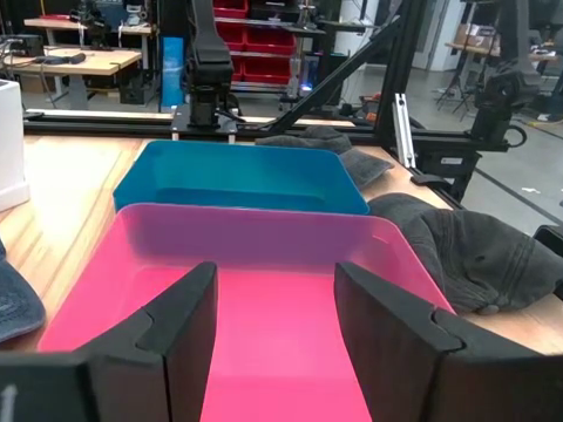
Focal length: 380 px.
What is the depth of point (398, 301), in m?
0.08
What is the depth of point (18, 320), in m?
0.28
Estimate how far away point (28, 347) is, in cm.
27.8
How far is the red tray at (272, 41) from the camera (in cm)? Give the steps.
Real span ~ 46.2 cm
Edges: (245, 40), (294, 42)
Span in the image = sqrt((294 - 245)**2 + (42 - 40)**2) = 49 px
Depth = focal length * real span / span in the image = 380 * 46.2 / 49 = 358.3 cm
